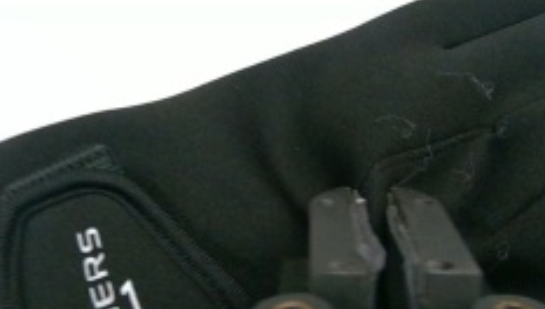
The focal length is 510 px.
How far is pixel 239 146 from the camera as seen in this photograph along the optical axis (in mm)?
153

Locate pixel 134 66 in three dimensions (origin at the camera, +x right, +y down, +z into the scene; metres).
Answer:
(-0.045, -0.029, 0.177)

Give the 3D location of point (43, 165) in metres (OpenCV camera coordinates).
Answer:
(-0.064, 0.003, 0.151)

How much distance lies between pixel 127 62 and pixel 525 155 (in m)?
0.13

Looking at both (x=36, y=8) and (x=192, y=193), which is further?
(x=36, y=8)

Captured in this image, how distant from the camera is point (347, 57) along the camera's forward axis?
15.9cm

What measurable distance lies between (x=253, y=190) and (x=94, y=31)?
0.09 meters

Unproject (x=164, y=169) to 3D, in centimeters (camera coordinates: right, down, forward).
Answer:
(-3.0, 0.5, 15.0)

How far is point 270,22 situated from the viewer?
0.18 meters

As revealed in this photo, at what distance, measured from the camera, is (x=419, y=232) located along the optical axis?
0.09m

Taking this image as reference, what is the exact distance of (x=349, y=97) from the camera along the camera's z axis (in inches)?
5.82

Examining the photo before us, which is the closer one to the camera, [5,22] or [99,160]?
[99,160]

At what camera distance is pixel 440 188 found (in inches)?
5.11

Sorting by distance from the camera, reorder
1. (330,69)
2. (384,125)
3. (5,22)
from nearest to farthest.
(384,125)
(330,69)
(5,22)

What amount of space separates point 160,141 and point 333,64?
0.06m

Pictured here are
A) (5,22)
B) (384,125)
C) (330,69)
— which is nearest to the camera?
(384,125)

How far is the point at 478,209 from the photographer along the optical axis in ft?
0.41

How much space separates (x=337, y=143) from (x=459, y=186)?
3.5 centimetres

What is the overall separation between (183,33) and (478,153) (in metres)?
0.10

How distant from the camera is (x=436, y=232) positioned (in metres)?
0.09

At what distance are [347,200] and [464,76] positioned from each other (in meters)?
0.06

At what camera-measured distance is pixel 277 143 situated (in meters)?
0.15

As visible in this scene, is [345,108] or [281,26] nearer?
[345,108]
